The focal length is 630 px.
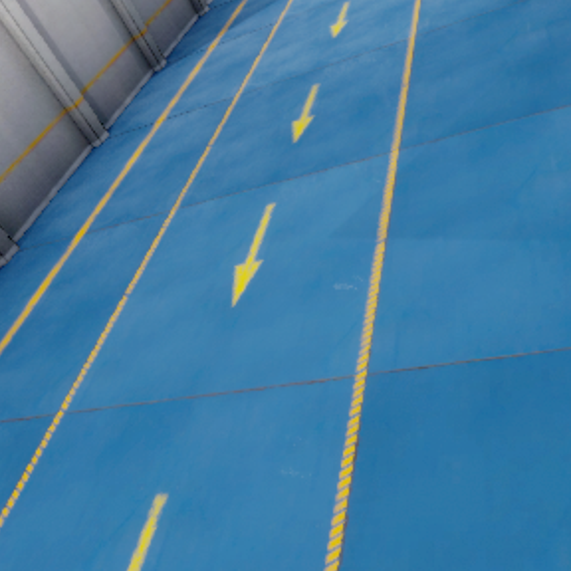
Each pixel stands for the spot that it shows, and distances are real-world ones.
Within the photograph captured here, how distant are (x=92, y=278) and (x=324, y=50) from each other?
22.6 ft

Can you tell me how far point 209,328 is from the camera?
7865 millimetres

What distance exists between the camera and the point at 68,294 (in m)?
10.1

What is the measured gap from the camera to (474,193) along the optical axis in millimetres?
7446

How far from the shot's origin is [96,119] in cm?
1481

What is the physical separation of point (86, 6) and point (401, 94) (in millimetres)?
9384

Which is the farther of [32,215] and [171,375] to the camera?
[32,215]

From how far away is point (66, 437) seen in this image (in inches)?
298

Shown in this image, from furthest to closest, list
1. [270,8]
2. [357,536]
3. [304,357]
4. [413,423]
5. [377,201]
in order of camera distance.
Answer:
1. [270,8]
2. [377,201]
3. [304,357]
4. [413,423]
5. [357,536]

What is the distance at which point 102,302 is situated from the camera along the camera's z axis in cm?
947

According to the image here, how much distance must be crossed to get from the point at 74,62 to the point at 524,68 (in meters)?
10.4

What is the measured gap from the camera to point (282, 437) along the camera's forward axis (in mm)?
6114

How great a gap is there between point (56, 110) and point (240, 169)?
18.9 feet

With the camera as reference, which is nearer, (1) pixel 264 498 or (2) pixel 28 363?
(1) pixel 264 498

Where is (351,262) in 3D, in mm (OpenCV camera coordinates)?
(815, -290, 7539)

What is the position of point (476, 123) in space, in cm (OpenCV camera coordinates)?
(267, -226, 852)

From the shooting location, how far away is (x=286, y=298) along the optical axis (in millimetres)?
7609

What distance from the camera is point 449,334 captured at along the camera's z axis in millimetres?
6078

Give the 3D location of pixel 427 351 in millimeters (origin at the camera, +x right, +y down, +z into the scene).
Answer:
(1372, 620, 6045)

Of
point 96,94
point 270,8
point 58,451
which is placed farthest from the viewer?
point 270,8

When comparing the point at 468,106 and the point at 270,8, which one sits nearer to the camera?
the point at 468,106

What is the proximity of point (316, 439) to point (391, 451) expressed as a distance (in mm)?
768

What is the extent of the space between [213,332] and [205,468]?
192cm
